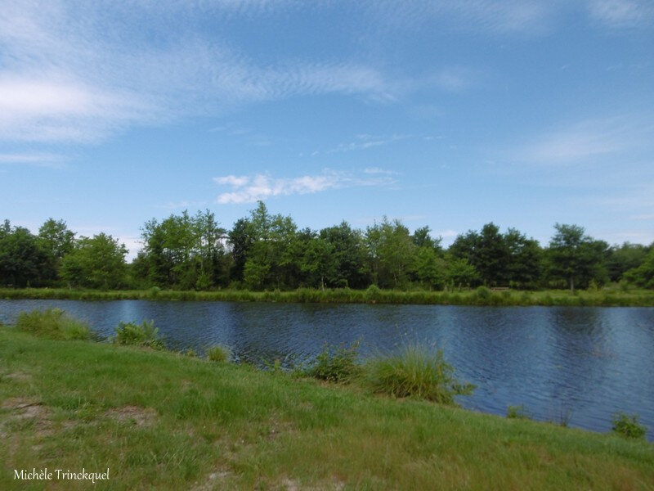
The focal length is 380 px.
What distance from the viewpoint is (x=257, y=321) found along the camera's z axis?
30359 mm

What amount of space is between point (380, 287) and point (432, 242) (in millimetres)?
23526

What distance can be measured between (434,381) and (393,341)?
36.9 ft

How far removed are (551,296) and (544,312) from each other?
9.91 metres

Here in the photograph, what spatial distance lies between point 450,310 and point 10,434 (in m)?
36.6

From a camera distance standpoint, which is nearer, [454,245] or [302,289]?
[302,289]

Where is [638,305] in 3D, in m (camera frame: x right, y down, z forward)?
(33.33, 6.44, 40.38)

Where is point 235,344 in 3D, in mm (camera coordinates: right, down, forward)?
(-5069, 5524, 20953)

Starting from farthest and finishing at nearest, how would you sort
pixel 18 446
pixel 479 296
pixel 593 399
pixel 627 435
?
pixel 479 296, pixel 593 399, pixel 627 435, pixel 18 446

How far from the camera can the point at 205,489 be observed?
374 centimetres

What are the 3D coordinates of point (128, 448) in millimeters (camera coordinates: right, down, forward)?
(-2419, 2469, 4598)

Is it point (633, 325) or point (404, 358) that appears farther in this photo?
point (633, 325)

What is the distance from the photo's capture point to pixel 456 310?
1474 inches

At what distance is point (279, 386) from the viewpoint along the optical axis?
27.9 feet

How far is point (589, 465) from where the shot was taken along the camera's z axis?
14.6 feet

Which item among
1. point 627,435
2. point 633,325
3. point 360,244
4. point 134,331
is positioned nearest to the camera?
point 627,435

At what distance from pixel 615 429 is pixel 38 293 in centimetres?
6659

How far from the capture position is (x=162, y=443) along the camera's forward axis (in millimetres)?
4680

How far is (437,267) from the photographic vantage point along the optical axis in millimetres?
56719

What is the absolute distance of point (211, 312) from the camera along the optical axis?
3725 cm

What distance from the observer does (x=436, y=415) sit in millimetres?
6816

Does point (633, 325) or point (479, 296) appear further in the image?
point (479, 296)

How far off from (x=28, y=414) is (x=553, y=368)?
712 inches
